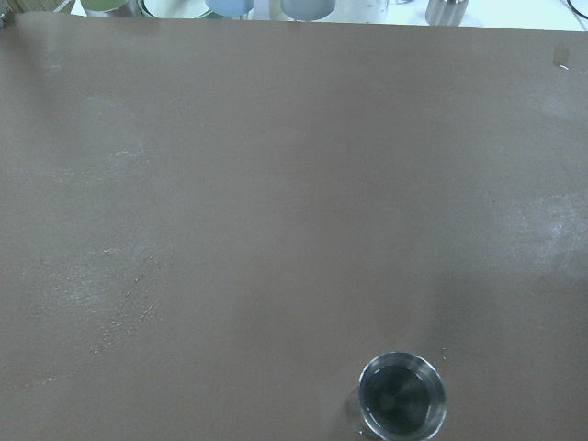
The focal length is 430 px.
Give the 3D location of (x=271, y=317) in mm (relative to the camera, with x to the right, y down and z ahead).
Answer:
(-20, 81, 364)

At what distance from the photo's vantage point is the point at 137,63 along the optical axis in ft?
1.655

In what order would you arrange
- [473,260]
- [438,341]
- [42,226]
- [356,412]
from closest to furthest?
[356,412] → [438,341] → [473,260] → [42,226]

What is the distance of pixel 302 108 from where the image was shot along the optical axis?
0.467 meters

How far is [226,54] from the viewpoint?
506 millimetres

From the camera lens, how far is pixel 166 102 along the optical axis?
47.6 cm

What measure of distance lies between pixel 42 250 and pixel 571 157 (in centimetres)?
52.2

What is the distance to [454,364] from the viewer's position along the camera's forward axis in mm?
342

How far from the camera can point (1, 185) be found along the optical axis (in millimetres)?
433

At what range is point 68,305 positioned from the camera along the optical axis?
373 mm

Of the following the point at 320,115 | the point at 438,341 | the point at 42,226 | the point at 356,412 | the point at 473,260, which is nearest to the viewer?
the point at 356,412

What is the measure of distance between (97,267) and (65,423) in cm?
12.9

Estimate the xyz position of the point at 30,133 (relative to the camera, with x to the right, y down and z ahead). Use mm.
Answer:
(-286, -97, 462)

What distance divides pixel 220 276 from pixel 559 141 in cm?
36.8

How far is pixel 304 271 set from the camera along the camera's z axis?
0.382 meters

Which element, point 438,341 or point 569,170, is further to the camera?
point 569,170

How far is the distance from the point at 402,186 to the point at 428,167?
3.5 centimetres

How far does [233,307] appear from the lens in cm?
36.9

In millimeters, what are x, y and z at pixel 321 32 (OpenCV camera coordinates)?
(32, -231, 518)

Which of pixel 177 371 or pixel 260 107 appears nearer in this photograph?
pixel 177 371

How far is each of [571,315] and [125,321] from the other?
0.377 m

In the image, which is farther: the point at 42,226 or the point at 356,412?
the point at 42,226

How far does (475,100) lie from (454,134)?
5.5 centimetres
